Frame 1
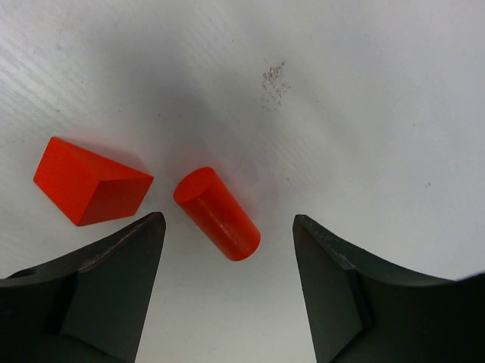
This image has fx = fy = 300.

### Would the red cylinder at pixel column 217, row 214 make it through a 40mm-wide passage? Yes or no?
yes

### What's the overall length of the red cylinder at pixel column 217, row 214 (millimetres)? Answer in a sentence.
In the real world, the longest dimension of the red cylinder at pixel column 217, row 214 is about 54mm.

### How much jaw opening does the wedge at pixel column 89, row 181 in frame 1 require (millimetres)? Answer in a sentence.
The real-world width of the wedge at pixel column 89, row 181 in frame 1 is close to 32mm.

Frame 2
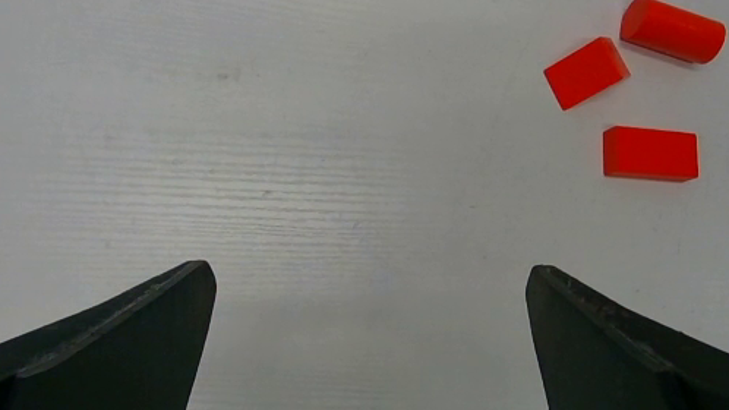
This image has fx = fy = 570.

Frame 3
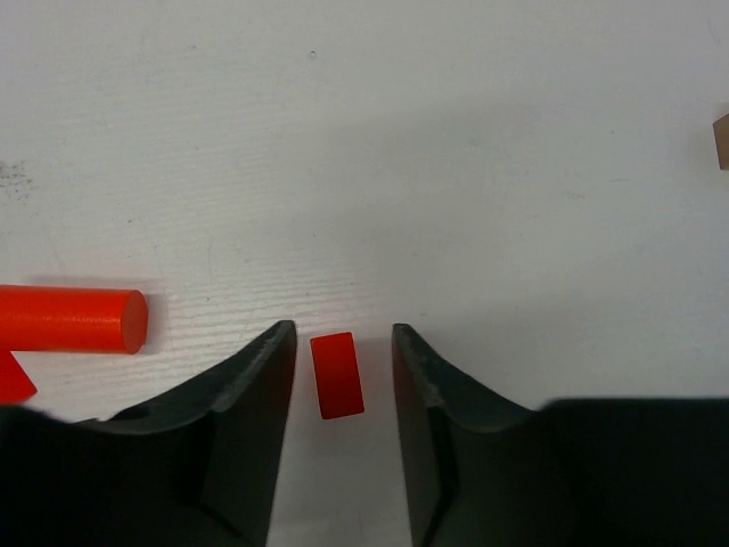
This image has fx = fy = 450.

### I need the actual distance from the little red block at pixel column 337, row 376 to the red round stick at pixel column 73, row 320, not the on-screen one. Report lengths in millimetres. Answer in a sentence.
Taking depth into account, the little red block at pixel column 337, row 376 and the red round stick at pixel column 73, row 320 are 97mm apart.

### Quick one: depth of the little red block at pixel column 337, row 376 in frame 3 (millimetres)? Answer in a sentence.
The camera sees the little red block at pixel column 337, row 376 in frame 3 at a depth of 177mm.

